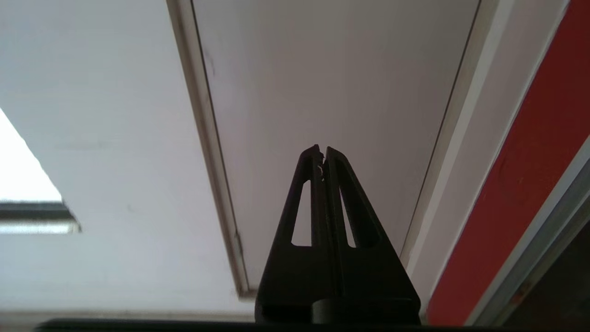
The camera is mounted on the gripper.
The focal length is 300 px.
**Now determine: the spot at 432,260 or the spot at 176,18, which is farther from the camera?**
Farther: the spot at 432,260

**How much extra depth does the spot at 138,234 have over the spot at 423,168 in mm? No need to be exact.**
189 millimetres more distance.

**Depth to the spot at 244,52, please. I need it in mm. No need to be exact.**
The spot at 244,52 sits about 633 millimetres away.

**Give me the depth of the spot at 57,103. I need it in mm. No need to be exact.**
Somewhere near 705 millimetres.

**Measure the straight-line distance from the spot at 57,103 to the spot at 244,52. I need it in mm. No need to be exact.**
Roughly 472 millimetres in a straight line.

**How much distance separates the camera from the spot at 27,70 in mm? No need to be exact.**
The spot at 27,70 sits about 657 millimetres away.

